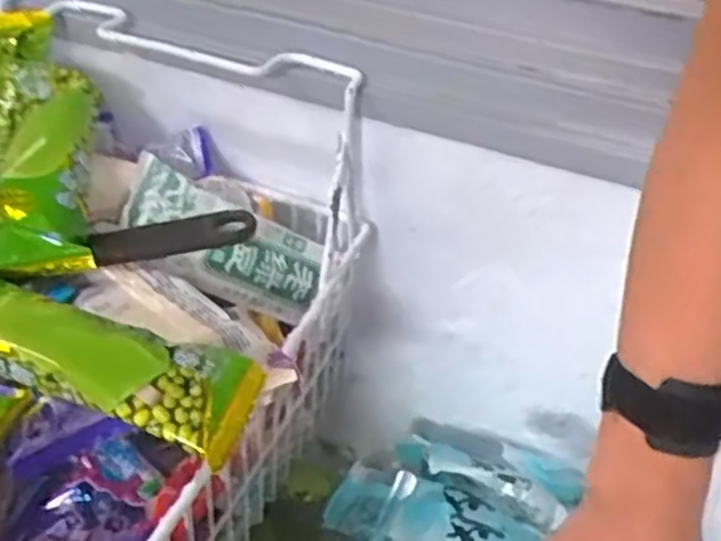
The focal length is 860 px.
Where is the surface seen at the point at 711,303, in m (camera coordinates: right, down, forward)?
(0.153, 0.015, 0.380)

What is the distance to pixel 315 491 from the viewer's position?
2.241 ft

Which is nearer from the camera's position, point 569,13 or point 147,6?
point 569,13

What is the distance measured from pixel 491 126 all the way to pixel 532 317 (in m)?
0.152

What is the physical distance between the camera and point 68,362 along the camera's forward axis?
40.3 centimetres

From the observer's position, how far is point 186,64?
0.558 m

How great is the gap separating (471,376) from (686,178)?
0.306 meters

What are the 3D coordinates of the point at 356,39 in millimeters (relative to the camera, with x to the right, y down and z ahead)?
(-2, -145, 539)

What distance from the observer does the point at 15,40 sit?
567mm

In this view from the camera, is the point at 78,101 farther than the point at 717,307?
Yes

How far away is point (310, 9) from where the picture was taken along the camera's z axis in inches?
21.30

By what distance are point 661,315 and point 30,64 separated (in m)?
0.420

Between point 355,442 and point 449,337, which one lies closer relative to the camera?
point 449,337

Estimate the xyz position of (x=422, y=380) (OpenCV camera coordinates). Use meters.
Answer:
(0.048, 0.085, 0.666)

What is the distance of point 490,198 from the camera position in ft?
1.769

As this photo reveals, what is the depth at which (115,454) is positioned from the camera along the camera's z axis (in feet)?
1.487

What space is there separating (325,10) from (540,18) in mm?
133

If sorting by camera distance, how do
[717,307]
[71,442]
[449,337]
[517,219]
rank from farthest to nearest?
[449,337] → [517,219] → [71,442] → [717,307]

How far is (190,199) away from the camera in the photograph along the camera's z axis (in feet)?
1.786

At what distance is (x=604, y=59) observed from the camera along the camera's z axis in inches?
19.49

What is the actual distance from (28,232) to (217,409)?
155 millimetres

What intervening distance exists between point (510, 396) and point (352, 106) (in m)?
0.254

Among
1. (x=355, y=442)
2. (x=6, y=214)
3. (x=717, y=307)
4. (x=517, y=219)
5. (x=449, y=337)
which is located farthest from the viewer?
(x=355, y=442)
